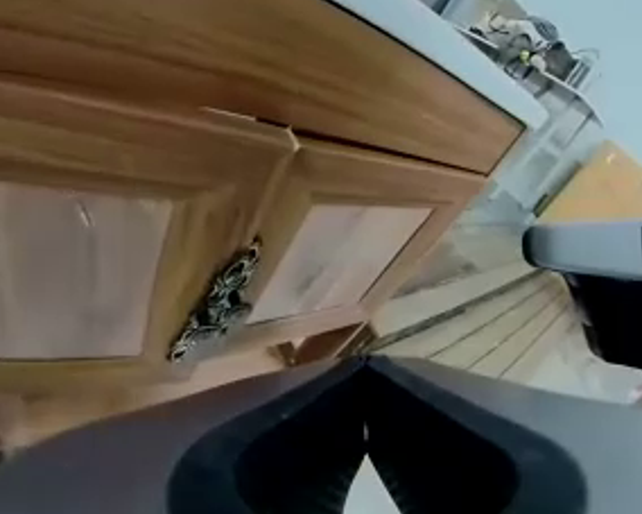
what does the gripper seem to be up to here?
it seems to be moving in to open or close a cupboard door.

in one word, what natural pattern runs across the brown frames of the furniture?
woodgrain

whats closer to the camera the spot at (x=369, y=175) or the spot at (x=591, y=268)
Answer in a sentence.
The spot at (x=591, y=268) is the nearer one.

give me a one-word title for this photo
cabinet

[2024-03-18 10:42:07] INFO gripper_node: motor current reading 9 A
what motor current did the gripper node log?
9 A

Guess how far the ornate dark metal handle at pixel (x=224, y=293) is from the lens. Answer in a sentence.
The depth is 30.5 centimeters.

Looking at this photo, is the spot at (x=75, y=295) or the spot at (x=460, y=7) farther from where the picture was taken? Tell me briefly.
The spot at (x=460, y=7).

